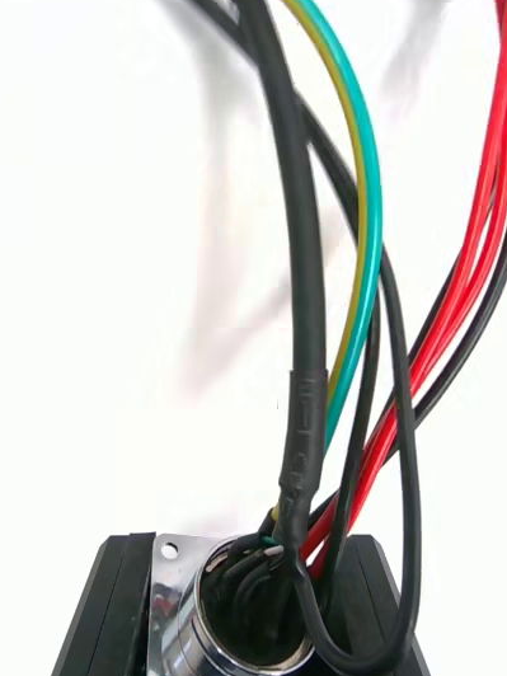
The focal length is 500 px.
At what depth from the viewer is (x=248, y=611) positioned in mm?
87

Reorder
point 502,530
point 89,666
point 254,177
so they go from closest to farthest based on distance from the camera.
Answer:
1. point 89,666
2. point 254,177
3. point 502,530

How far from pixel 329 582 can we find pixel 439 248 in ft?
0.245

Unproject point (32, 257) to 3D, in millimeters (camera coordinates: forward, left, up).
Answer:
(107, 48, 18)

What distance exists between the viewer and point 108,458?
0.127m

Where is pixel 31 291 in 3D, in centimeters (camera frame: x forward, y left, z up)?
(11.0, 4.9, 1.0)

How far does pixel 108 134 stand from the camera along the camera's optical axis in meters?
0.099

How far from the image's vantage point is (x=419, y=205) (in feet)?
0.358

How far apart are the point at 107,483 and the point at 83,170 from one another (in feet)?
0.254

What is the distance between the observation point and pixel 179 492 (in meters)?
0.132

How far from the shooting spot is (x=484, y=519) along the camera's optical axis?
141 millimetres

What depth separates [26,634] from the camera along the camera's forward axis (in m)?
0.147

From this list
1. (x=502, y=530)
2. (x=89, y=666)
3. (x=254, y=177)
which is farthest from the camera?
(x=502, y=530)

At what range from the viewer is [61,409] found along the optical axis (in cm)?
12.1

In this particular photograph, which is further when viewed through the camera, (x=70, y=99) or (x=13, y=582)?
(x=13, y=582)

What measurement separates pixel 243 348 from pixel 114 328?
0.098ft

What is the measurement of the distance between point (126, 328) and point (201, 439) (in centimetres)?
3.4

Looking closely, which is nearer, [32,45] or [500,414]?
[32,45]

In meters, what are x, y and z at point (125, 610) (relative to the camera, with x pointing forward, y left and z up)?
(0.085, 0.022, -0.046)

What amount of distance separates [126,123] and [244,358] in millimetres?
57

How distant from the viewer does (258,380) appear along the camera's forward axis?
12.1 cm

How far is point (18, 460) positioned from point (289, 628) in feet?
0.258
